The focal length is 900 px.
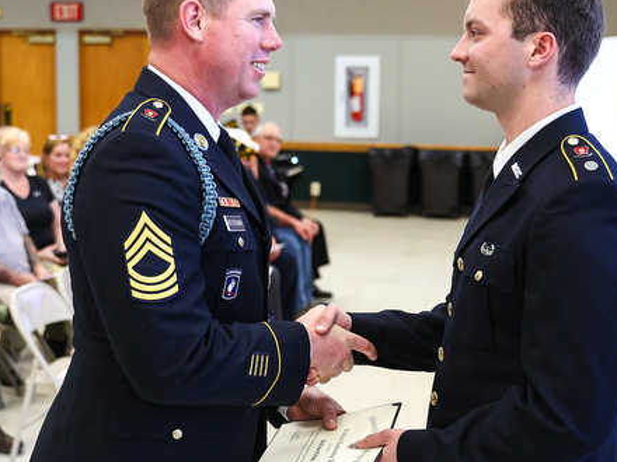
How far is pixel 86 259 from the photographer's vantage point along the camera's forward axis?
1.42 meters

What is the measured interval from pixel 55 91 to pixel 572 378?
12995mm

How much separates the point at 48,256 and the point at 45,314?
1.52 meters

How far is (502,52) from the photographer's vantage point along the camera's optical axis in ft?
4.81

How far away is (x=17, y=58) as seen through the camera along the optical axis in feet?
44.3

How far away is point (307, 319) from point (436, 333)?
1.15 feet

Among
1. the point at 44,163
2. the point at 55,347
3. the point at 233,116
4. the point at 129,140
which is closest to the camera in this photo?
the point at 129,140

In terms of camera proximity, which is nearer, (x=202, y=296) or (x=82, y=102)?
(x=202, y=296)

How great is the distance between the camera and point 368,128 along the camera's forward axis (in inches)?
505

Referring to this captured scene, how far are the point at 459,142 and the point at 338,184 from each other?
180cm

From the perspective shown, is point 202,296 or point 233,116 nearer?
point 202,296

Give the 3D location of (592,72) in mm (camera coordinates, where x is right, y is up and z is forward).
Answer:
(1918, 1076, 6109)

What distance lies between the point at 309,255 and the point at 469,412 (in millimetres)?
5405

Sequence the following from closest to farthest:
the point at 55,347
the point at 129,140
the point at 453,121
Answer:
the point at 129,140 < the point at 55,347 < the point at 453,121

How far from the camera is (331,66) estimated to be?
41.8 feet

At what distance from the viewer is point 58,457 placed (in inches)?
63.9

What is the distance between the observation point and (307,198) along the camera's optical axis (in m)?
13.4

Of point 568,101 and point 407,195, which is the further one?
point 407,195

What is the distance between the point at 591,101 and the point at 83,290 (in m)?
5.19

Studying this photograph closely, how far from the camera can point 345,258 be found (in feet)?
30.0

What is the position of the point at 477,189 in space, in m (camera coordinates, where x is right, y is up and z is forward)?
(2.27, 0.56, 12.17)

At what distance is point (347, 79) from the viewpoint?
1274cm

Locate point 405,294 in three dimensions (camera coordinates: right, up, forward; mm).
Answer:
(802, -524, 7457)
